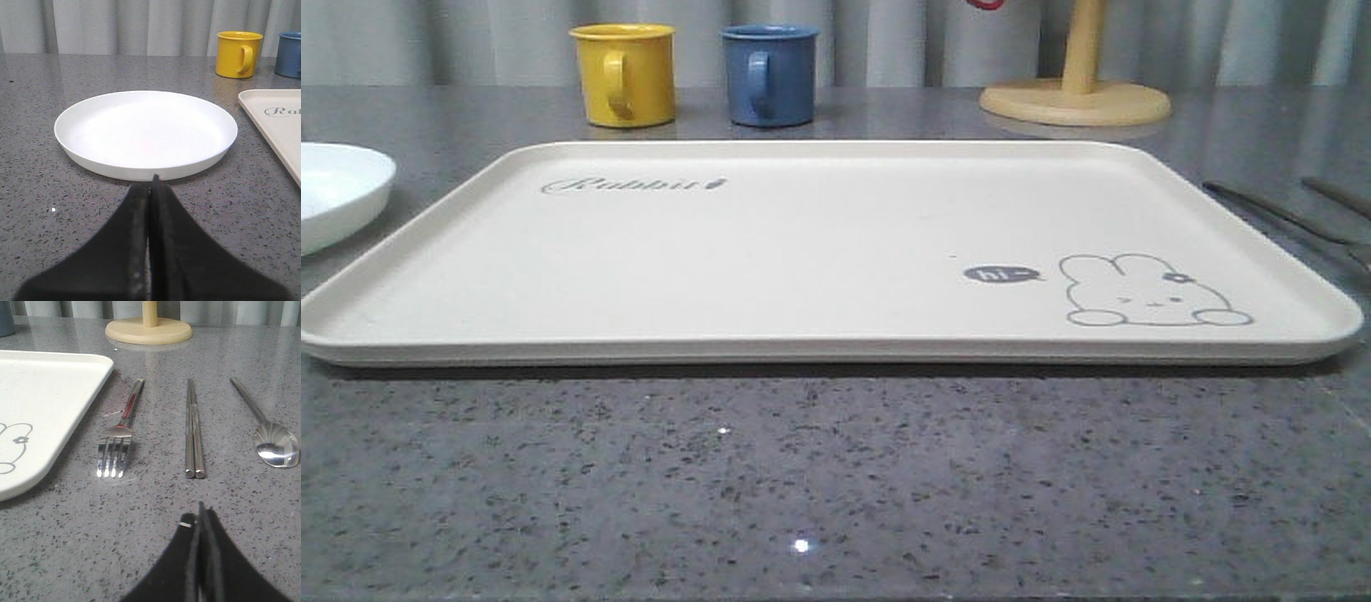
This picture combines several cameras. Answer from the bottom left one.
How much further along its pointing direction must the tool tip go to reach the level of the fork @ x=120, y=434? 139 mm along the approach axis.
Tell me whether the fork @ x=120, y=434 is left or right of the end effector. Looks like left.
